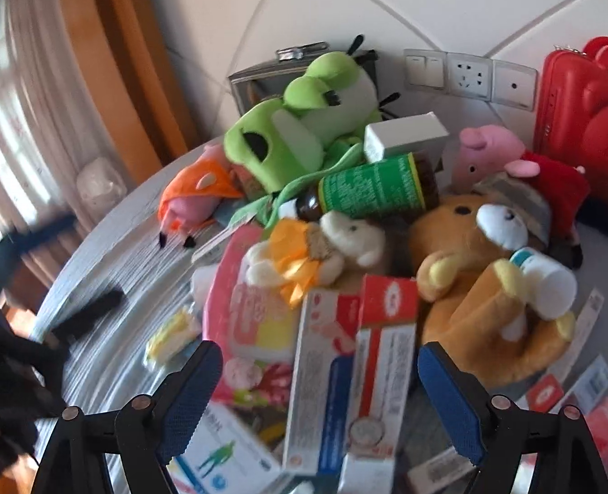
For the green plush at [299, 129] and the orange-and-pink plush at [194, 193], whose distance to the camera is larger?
The orange-and-pink plush

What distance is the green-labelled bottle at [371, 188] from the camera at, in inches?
8.5 in

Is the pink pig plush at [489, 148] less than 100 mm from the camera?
No

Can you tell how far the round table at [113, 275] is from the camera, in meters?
0.407 m

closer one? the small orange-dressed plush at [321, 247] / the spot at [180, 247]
The small orange-dressed plush at [321, 247]

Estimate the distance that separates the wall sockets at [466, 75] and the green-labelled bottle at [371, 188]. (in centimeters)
38.2 cm

